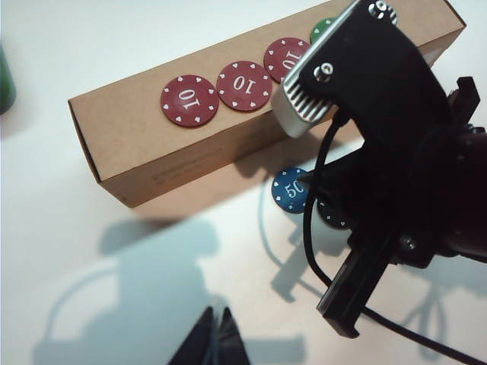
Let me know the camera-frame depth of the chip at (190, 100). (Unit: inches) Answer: Around 9.2 in.
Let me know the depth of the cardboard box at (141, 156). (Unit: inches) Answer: Around 8.8 in.
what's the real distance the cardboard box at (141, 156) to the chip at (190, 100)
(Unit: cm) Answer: approx 5.0 cm
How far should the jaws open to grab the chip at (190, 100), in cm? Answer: It measures about 3.9 cm.
